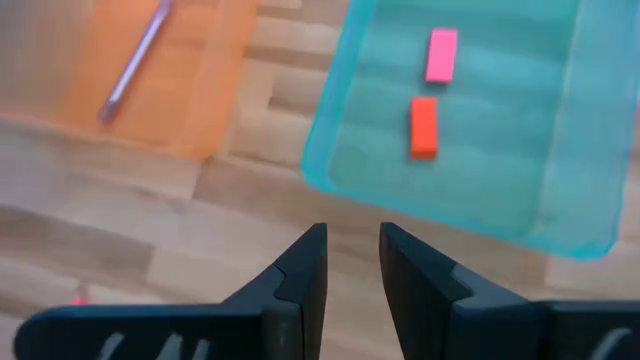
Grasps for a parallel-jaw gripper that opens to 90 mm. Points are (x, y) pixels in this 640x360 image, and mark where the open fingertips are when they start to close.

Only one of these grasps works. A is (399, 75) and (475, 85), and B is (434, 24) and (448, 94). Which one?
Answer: A

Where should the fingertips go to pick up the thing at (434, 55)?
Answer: [[402, 54], [481, 63]]

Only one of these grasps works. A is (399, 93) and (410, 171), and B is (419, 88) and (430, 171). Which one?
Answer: B

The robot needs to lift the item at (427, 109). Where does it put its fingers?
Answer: [[397, 129], [447, 128]]

